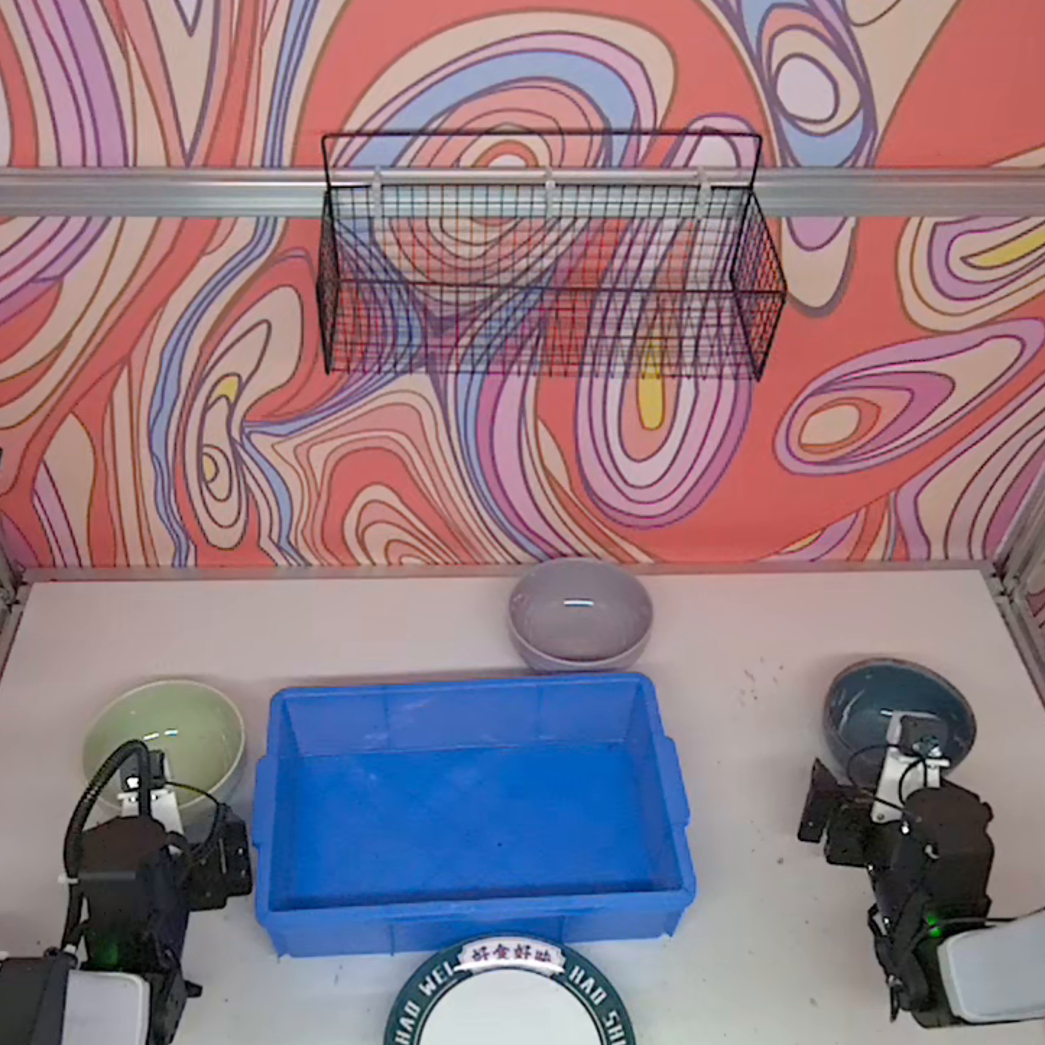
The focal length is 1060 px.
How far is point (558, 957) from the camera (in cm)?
88.7
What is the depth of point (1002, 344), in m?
1.07
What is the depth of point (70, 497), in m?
1.20
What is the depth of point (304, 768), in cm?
105.9
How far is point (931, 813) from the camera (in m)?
0.77
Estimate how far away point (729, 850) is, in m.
1.01
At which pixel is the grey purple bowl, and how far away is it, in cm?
(584, 613), 115.8 cm
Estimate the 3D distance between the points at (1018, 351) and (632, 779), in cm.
59.2
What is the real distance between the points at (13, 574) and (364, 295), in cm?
54.6
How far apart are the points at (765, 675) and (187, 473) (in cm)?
67.4
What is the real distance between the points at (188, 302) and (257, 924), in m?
0.60
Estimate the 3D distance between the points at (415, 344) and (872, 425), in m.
0.51
